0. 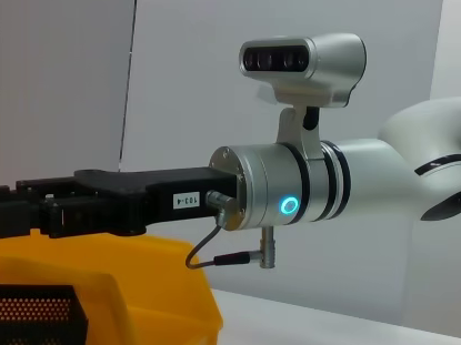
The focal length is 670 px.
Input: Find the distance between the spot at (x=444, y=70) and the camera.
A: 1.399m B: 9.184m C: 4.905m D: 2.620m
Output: D
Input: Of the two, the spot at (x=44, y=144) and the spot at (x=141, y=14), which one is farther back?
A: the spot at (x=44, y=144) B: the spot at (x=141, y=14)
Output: B
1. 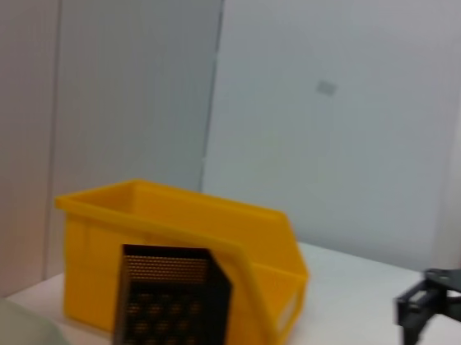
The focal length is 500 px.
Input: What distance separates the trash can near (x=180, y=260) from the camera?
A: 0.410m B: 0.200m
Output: A
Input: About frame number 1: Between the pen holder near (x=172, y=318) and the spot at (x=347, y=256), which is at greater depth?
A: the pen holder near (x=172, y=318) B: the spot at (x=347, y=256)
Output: B
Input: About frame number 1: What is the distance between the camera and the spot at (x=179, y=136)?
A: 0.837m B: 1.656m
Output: A
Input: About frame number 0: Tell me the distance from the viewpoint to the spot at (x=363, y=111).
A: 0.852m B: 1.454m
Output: A
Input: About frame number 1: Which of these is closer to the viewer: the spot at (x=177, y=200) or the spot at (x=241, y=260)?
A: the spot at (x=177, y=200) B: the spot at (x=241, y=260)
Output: B
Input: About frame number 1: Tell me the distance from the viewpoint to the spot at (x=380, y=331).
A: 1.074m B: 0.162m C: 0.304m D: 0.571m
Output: D
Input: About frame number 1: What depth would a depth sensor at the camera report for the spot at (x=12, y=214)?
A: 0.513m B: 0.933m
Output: A
